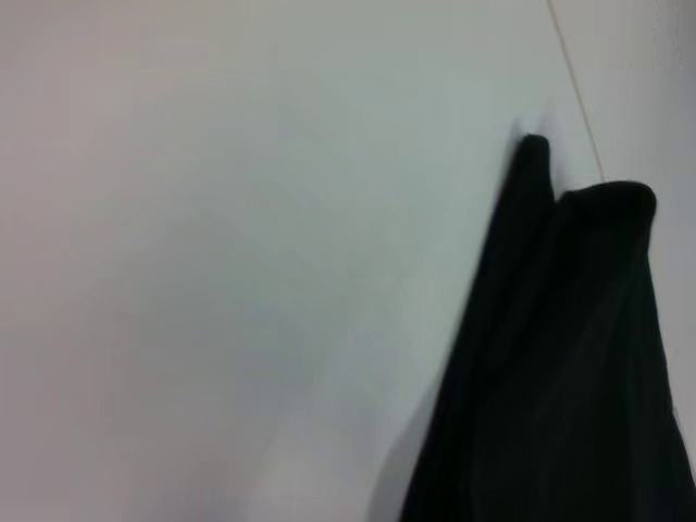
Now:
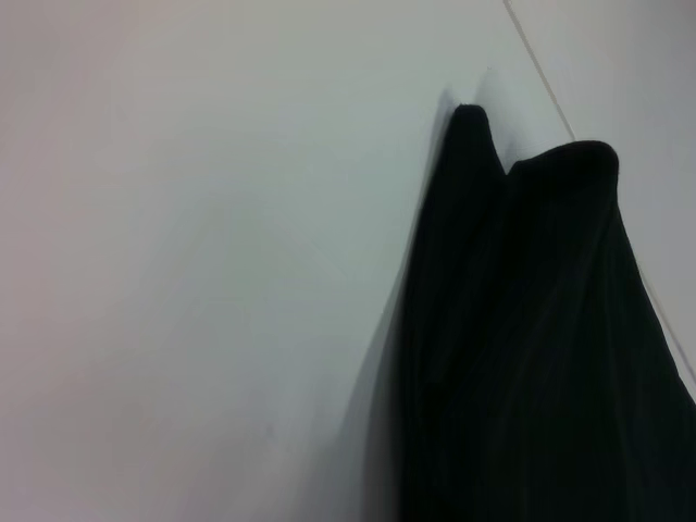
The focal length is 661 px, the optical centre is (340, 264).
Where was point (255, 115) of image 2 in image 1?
[387, 116]
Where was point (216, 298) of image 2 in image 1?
[352, 260]
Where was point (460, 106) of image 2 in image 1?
[528, 135]
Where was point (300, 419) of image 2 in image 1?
[396, 371]
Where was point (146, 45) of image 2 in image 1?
[325, 48]
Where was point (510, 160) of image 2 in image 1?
[559, 189]
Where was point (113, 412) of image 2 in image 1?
[285, 334]
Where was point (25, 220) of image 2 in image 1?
[245, 173]
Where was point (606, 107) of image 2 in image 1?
[630, 152]
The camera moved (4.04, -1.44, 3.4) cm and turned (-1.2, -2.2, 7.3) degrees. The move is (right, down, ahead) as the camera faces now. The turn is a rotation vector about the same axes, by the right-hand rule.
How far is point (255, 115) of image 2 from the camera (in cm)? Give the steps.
Same point in image 1: (387, 116)
Lens distortion: small
Corrected for the turn = (387, 116) rotated by (1.2, 2.2, -7.3) degrees = (393, 95)
Shift in x = 393 − 255 = 138 px
Pixels from centre = 393 − 340 = 53 px
Depth = (focal length × move right − pixels from centre × move ahead) / shift = (661 × 4.04 − 53 × 3.4) / 138 = (2670.44 − 180.2) / 138 = 2490.24 / 138 = 18.0 cm
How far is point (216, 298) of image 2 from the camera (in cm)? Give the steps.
Same point in image 1: (352, 260)
Lens distortion: small
Corrected for the turn = (352, 260) rotated by (1.2, 2.2, -7.3) degrees = (376, 243)
Shift in x = 376 − 216 = 160 px
Pixels from centre = 376 − 340 = 36 px
Depth = (focal length × move right − pixels from centre × move ahead) / shift = (661 × 4.04 − 36 × 3.4) / 160 = (2670.44 − 122.4) / 160 = 2548.04 / 160 = 15.9 cm
